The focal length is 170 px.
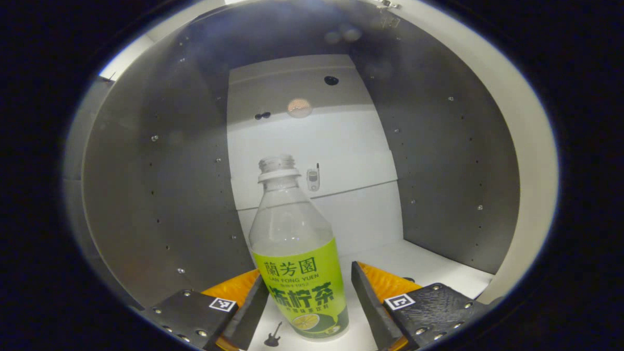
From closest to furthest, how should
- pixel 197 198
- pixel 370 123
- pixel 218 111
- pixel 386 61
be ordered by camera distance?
pixel 197 198 → pixel 386 61 → pixel 218 111 → pixel 370 123

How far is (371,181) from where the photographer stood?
35.2 centimetres

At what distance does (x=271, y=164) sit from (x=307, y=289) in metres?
0.11

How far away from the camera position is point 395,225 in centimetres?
34.7

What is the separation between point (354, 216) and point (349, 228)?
0.109 feet

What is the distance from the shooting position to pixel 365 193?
349 mm

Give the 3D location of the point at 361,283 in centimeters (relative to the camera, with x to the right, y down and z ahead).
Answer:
(3.9, 9.5, 10.1)

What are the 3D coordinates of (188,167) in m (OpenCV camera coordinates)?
(-0.175, -0.014, 0.189)

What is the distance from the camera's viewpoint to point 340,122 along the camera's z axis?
0.37 metres

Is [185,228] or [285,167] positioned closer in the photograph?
[285,167]

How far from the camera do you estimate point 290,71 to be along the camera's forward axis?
387 mm

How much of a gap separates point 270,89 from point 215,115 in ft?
0.55

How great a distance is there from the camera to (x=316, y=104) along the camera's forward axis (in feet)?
1.22

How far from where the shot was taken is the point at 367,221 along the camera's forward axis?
344 mm

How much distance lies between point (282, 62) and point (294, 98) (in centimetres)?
18.1

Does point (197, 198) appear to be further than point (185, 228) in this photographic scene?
Yes

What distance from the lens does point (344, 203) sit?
345 millimetres

